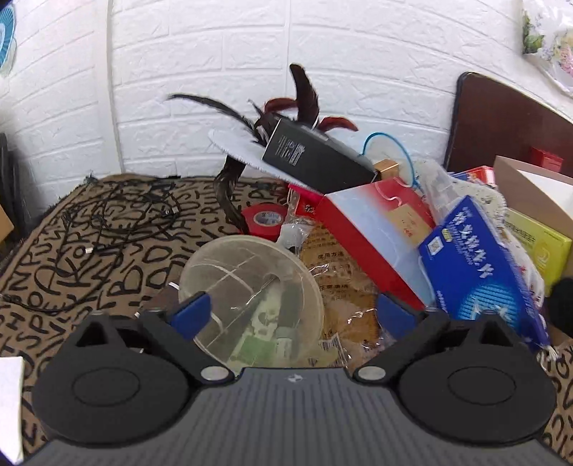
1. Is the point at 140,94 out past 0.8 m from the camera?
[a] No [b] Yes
a
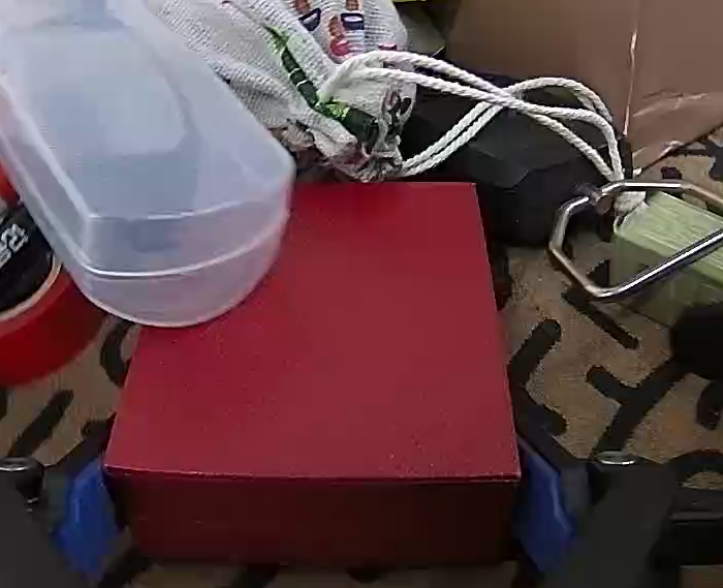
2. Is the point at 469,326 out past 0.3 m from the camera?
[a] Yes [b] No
b
